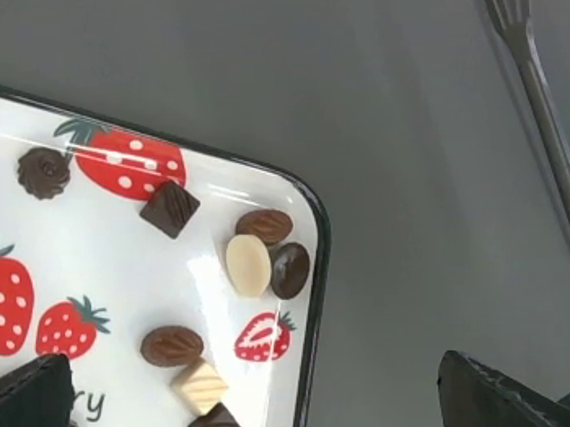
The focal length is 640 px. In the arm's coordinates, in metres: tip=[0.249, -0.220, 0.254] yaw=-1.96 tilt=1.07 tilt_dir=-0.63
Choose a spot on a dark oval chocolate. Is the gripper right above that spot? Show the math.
Dark oval chocolate: pixel (290, 276)
Spot straight below the gripper: (94, 376)
Offset right in the picture ≈ 0.116 m
Offset up in the picture ≈ 0.062 m
Picture right, in the arm's axes = (cos(yaw), sin(yaw)) = (cos(-1.96), sin(-1.96)) = (-0.379, -0.925)
Picture up, in the arm's axes = (-sin(yaw), cos(yaw)) = (0.925, -0.379)
Move = offset right · picture right + offset up · picture up = 0.116 · (-0.379, -0.925) + 0.062 · (0.925, -0.379) = (0.013, -0.131) m
New position = tip + move = (0.249, -0.220) + (0.013, -0.131) = (0.262, -0.351) m
Length of the move = √(0.013² + (-0.131)²) = 0.132 m
Lined up (within 0.02 m)? 0.132 ≥ 0.02, so no
